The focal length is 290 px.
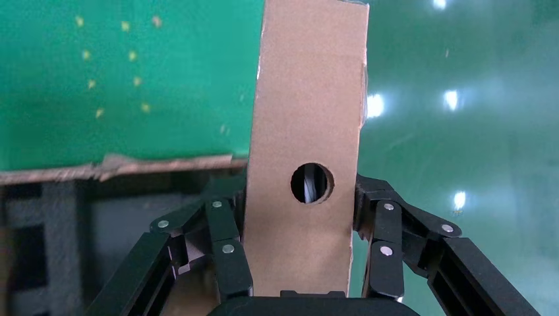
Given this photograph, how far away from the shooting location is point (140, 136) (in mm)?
542

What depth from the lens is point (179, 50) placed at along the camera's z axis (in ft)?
1.876

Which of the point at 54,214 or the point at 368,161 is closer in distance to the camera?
the point at 54,214

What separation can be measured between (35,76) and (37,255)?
0.974ft

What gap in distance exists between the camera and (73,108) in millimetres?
503

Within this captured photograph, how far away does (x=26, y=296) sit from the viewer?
0.429m

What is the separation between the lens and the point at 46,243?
442 millimetres

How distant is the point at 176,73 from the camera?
569mm

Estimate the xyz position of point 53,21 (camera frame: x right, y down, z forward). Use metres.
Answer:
(-0.394, -0.242, 0.493)

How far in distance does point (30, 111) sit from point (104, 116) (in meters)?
0.108

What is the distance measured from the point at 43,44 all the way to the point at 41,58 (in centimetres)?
2.5

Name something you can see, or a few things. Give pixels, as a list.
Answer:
- box (306,131)

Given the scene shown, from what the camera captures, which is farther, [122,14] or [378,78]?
[378,78]

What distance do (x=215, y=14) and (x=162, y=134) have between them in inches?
10.89

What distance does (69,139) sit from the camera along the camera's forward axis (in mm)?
501

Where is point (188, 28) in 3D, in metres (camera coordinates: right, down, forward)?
(-0.189, -0.270, 0.581)

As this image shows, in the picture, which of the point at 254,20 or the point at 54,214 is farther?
the point at 254,20

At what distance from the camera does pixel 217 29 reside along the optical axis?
0.601 metres
